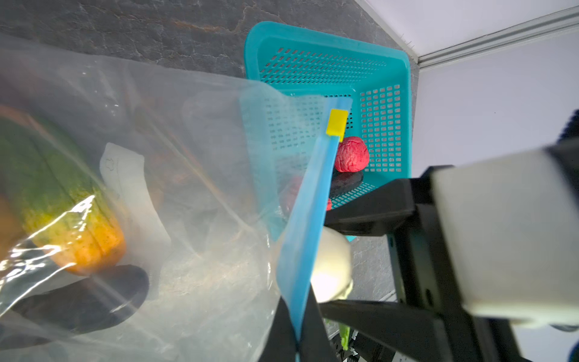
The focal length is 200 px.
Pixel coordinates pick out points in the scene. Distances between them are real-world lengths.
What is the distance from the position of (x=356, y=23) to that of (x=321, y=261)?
502mm

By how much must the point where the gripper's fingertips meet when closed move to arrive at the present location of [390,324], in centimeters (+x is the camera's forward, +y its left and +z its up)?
(0.6, -4.8, -1.6)

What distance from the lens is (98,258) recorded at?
17.6cm

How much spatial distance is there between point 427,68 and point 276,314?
0.869m

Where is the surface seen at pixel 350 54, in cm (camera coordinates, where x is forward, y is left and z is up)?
(28.1, -7.9, 16.0)

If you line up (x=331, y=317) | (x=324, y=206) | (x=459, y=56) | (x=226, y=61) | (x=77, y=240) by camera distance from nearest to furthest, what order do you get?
1. (x=324, y=206)
2. (x=331, y=317)
3. (x=77, y=240)
4. (x=226, y=61)
5. (x=459, y=56)

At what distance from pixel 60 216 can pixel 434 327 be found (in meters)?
0.255

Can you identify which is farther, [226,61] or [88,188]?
[226,61]

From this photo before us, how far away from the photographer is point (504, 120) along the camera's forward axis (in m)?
0.563

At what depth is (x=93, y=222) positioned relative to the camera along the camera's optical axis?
0.171 metres

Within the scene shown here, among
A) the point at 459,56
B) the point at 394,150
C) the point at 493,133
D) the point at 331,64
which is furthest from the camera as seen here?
the point at 459,56

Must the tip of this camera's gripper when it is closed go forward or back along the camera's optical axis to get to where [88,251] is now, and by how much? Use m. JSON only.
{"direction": "forward", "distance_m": 0.075}

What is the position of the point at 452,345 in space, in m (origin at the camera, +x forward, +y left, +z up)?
(0.087, -0.068, -0.067)

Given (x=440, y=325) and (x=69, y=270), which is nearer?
(x=440, y=325)

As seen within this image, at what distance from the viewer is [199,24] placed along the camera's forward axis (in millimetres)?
250

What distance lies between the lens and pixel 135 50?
214 millimetres

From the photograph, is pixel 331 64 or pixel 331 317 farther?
pixel 331 64

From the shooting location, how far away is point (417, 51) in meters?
0.662

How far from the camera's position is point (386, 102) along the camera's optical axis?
42.4cm

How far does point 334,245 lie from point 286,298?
1.74 inches

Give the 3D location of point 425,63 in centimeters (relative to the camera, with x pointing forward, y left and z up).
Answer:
(68.7, -44.7, 36.1)

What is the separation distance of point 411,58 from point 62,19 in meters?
0.794

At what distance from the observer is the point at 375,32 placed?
49.0 centimetres

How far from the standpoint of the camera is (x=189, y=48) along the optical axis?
245 mm

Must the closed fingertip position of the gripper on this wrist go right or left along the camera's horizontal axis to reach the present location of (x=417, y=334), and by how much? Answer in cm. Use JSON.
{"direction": "right", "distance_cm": 5.8}

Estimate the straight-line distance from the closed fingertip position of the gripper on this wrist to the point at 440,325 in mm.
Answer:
68

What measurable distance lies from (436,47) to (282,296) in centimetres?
83.3
